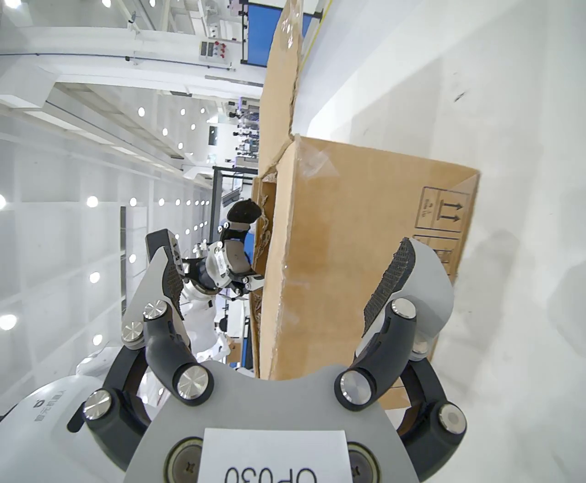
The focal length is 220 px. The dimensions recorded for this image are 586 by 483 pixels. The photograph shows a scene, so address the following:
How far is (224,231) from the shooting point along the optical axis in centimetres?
34.1

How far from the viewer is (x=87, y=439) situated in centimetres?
34.3

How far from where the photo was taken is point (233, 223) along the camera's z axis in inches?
13.38

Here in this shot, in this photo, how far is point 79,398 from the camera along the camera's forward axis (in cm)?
39.3

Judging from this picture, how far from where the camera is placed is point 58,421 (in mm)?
346

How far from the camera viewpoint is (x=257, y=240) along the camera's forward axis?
0.467 meters

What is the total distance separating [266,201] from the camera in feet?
1.459

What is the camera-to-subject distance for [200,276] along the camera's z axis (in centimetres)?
36.5

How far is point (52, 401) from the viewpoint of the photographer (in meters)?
0.371
